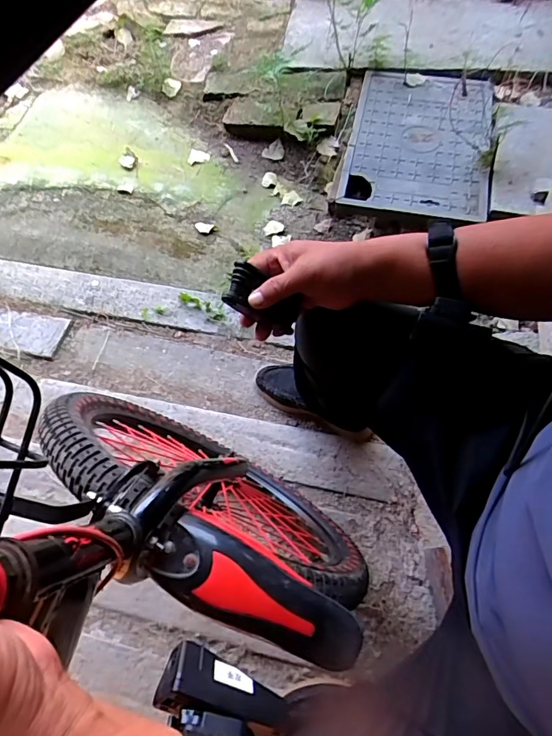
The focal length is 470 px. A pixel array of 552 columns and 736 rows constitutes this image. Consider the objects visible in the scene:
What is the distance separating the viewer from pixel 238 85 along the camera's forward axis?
4.768 ft

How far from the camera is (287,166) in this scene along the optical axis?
1.389 metres

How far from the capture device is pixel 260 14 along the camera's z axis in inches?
60.29

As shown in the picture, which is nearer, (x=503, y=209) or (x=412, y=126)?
(x=503, y=209)

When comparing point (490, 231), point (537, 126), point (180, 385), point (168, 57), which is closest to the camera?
point (490, 231)

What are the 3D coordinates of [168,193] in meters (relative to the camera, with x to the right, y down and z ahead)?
(-0.327, -0.532, 1.415)

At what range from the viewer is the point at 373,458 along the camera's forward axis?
918 millimetres

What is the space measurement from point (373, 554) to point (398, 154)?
0.980m

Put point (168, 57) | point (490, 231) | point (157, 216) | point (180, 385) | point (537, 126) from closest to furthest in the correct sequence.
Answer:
point (490, 231)
point (180, 385)
point (537, 126)
point (157, 216)
point (168, 57)

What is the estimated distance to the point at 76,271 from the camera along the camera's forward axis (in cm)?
123.1

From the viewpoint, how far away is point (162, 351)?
108.0cm

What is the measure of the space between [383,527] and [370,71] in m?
1.241

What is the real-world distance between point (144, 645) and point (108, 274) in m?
0.846

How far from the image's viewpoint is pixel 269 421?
974 millimetres

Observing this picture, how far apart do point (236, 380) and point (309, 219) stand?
0.571 meters

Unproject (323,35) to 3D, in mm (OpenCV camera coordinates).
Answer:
(132, -934, 1308)

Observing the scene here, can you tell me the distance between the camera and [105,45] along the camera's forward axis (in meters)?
1.743

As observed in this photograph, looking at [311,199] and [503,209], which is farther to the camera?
[311,199]

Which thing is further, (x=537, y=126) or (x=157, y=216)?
(x=157, y=216)

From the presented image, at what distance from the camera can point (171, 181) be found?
1444 mm

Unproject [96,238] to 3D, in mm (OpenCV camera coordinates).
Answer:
(-495, -357, 1279)

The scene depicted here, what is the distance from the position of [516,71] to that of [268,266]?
1.168 m

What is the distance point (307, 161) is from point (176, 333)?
0.668 metres
